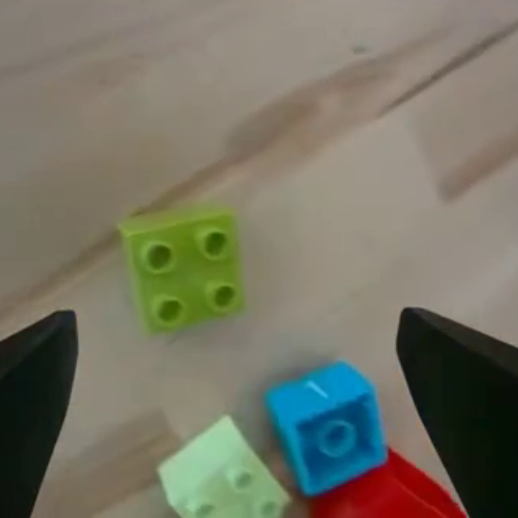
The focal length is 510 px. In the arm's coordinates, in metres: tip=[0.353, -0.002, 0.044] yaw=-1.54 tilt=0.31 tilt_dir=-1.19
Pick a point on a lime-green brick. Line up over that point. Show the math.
Lime-green brick: pixel (180, 266)
Going straight down, the gripper lands at: (193, 277)
Error right in the picture ≈ -0.003 m
Error up in the picture ≈ 0.004 m
Picture right, in the arm's axes = (cos(yaw), sin(yaw)) = (cos(-1.54), sin(-1.54)) = (0.031, -1.000)
Picture up, in the arm's axes = (-sin(yaw), cos(yaw)) = (1.000, 0.031)
Move = error right × picture right + error up × picture up = -0.003 × (0.031, -1.000) + 0.004 × (1.000, 0.031) = (0.004, 0.003) m
New position = tip + move = (0.353, -0.002) + (0.004, 0.003) = (0.357, 0.001) m
Length of the move = √(0.004² + 0.003²) = 0.005 m
Already lined up (within 0.02 m)? 0.005 < 0.02, so yes
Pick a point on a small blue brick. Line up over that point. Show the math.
Small blue brick: pixel (324, 423)
Going straight down, the gripper lands at: (193, 277)
Error right in the picture ≈ 0.046 m
Error up in the picture ≈ -0.055 m
Picture right, in the arm's axes = (cos(yaw), sin(yaw)) = (cos(-1.54), sin(-1.54)) = (0.031, -1.000)
Picture up, in the arm's axes = (-sin(yaw), cos(yaw)) = (1.000, 0.031)
Move = error right × picture right + error up × picture up = 0.046 × (0.031, -1.000) + (-0.055) × (1.000, 0.031) = (-0.054, -0.048) m
New position = tip + move = (0.353, -0.002) + (-0.054, -0.048) = (0.299, -0.050) m
Length of the move = √((-0.054)² + (-0.048)²) = 0.072 m
Already lined up (within 0.02 m)? 0.072 ≥ 0.02, so no
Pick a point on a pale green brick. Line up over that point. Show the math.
Pale green brick: pixel (223, 470)
Going straight down, the gripper lands at: (193, 277)
Error right in the picture ≈ 0.010 m
Error up in the picture ≈ -0.067 m
Picture right, in the arm's axes = (cos(yaw), sin(yaw)) = (cos(-1.54), sin(-1.54)) = (0.031, -1.000)
Picture up, in the arm's axes = (-sin(yaw), cos(yaw)) = (1.000, 0.031)
Move = error right × picture right + error up × picture up = 0.010 × (0.031, -1.000) + (-0.067) × (1.000, 0.031) = (-0.067, -0.012) m
New position = tip + move = (0.353, -0.002) + (-0.067, -0.012) = (0.286, -0.014) m
Length of the move = √((-0.067)² + (-0.012)²) = 0.068 m
Already lined up (within 0.02 m)? 0.068 ≥ 0.02, so no
